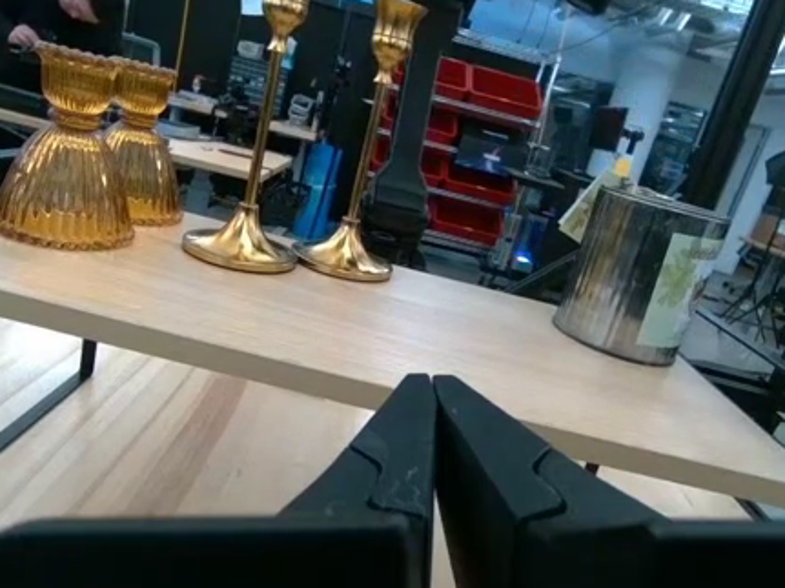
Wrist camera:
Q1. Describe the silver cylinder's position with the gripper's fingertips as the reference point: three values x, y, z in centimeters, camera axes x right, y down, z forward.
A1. 14.0, -5.3, 21.3

